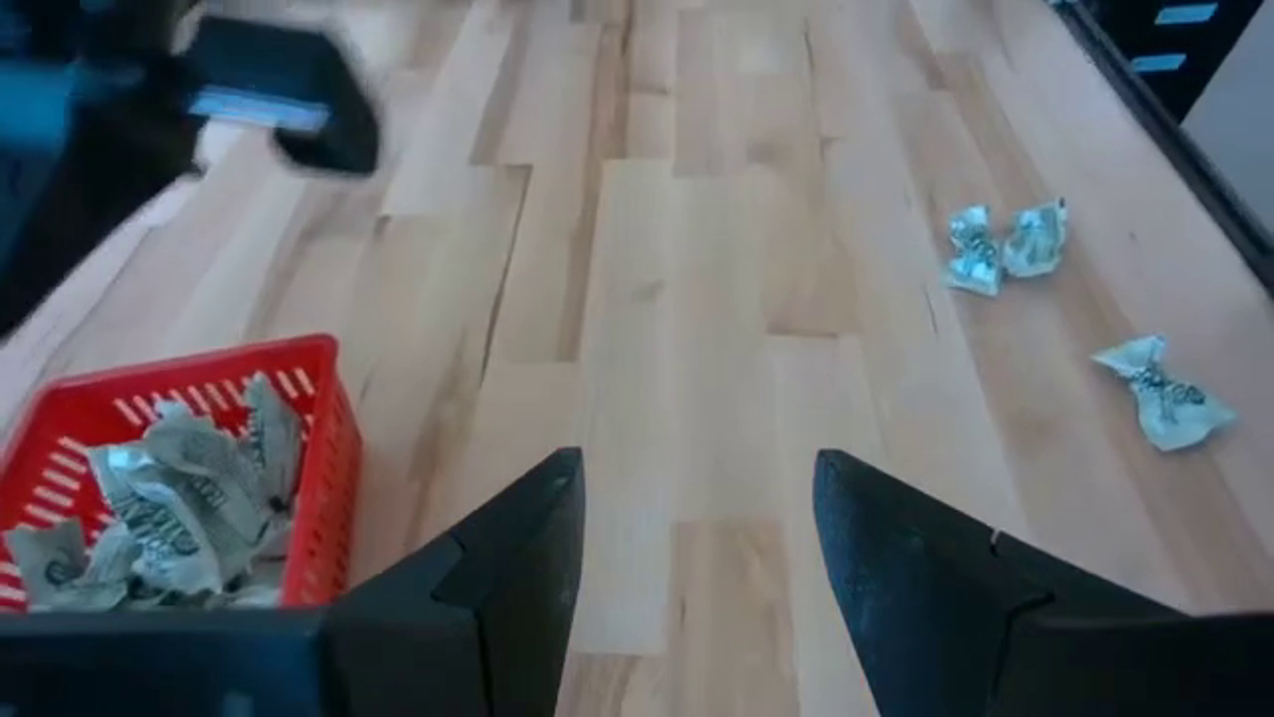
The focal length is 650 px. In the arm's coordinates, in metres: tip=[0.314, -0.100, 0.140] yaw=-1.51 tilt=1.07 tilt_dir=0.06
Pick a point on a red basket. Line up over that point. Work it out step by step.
Red basket: at (90, 411)
Going straight down, the gripper lands at: (680, 694)
Offset right in the image ≈ -0.224 m
Offset up in the image ≈ 0.093 m
Image right, in the arm's axes = (cos(yaw), sin(yaw)) = (cos(-1.51), sin(-1.51)) = (0.061, -0.998)
Image up, in the arm's axes = (-sin(yaw), cos(yaw)) = (0.998, 0.061)
Move = offset right × image right + offset up × image up = -0.224 × (0.061, -0.998) + 0.093 × (0.998, 0.061) = (0.079, 0.229) m
New position = tip + move = (0.314, -0.100) + (0.079, 0.229) = (0.393, 0.129) m
Distance to move = √(0.079² + 0.229²) = 0.242 m
Lined up before moving (within 0.02 m)? 0.242 ≥ 0.02, so no
